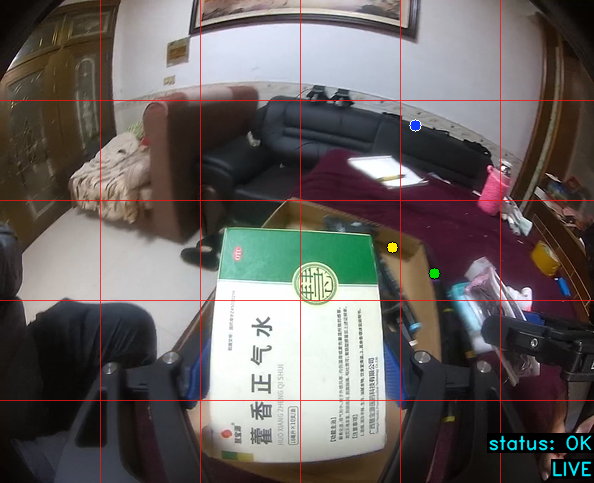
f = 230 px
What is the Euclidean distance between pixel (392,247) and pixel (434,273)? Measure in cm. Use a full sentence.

The Euclidean distance from pixel (392,247) to pixel (434,273) measures 7.8 cm.

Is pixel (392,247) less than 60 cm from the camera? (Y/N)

Y

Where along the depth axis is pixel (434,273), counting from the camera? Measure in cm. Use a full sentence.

In this image, the depth of pixel (434,273) is roughly 29.2 cm.

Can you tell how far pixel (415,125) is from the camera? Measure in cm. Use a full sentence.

Pixel (415,125) has a depth from the camera of 126.1 cm.

